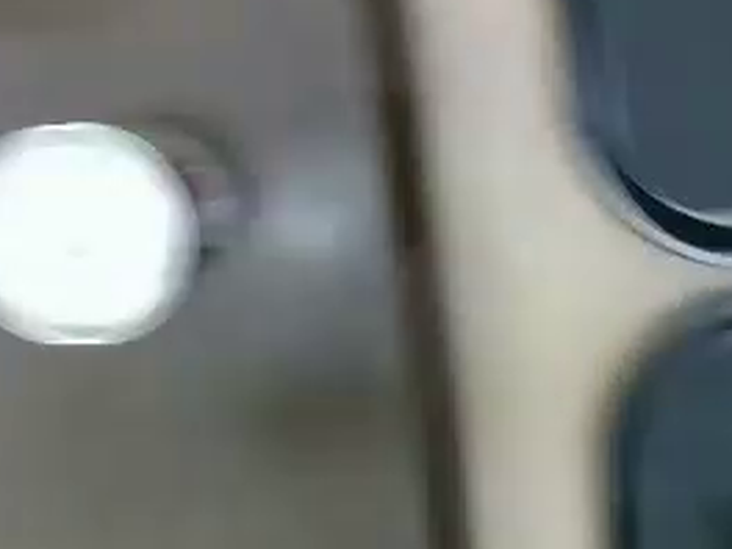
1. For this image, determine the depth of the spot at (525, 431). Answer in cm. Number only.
35.5
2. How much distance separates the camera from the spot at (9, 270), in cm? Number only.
23.4
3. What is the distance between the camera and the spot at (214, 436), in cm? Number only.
35.8
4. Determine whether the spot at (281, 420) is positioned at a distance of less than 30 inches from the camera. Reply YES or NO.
YES.
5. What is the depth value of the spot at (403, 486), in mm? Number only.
357
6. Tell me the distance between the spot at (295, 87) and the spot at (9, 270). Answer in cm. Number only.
13.7
